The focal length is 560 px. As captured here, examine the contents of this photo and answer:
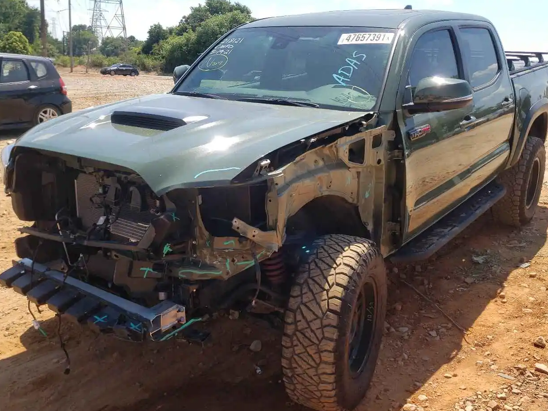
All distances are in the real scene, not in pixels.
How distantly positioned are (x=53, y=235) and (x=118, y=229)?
42 centimetres

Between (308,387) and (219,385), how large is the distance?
77cm

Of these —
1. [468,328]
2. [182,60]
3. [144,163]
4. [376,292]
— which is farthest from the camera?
[182,60]

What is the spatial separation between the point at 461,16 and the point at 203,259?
130 inches

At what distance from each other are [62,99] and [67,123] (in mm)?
8665

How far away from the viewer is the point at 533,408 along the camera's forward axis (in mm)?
3030

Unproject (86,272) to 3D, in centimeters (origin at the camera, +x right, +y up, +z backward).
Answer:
(-98, -35, -292)

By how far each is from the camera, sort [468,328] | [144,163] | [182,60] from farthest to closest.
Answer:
[182,60] > [468,328] > [144,163]

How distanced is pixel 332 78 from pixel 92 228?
1.73 metres

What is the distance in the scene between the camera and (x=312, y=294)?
8.81 ft

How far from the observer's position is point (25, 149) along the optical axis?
289 centimetres

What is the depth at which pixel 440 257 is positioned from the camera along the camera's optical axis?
16.9ft

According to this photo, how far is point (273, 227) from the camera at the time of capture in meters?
2.46

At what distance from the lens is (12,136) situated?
10.8 metres

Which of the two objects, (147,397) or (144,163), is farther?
(147,397)

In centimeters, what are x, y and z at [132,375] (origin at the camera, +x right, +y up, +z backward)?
(-85, -102, -335)

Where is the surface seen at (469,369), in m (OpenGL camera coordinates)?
(1.19, -1.00, -3.42)

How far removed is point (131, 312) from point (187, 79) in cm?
220

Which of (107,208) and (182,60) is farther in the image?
(182,60)

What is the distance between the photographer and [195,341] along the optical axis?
8.55ft

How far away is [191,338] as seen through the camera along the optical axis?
8.51 feet

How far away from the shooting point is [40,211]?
3110mm
